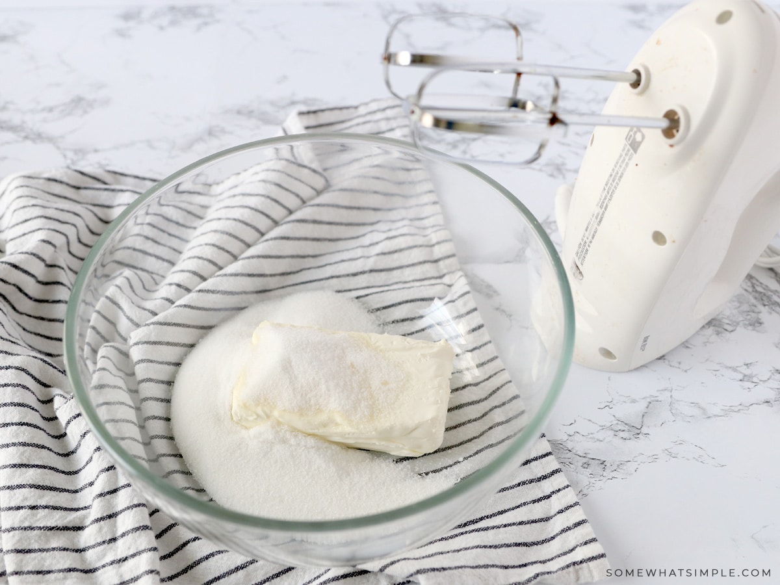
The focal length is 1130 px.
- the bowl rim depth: 448 millimetres
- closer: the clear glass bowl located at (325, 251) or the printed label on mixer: the printed label on mixer
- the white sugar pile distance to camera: 533 millimetres
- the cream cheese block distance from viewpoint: 538 millimetres
